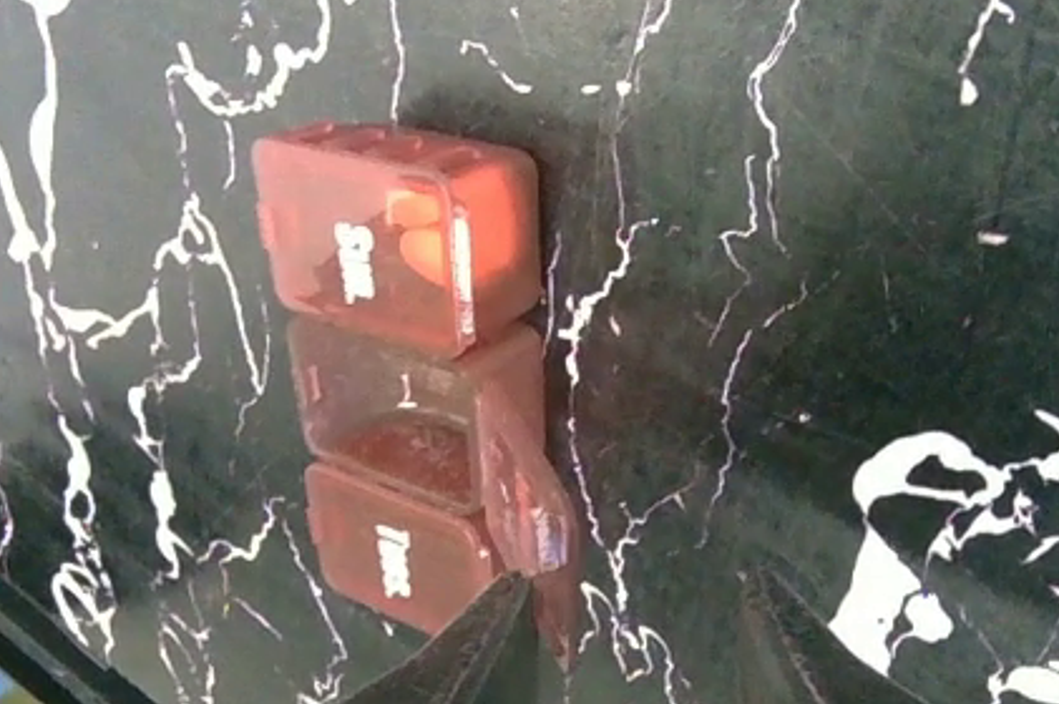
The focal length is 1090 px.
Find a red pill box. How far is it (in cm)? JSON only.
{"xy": [398, 204], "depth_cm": 15.1}
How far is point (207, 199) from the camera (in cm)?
20.8
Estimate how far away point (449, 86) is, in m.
0.167
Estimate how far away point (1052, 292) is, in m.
0.133
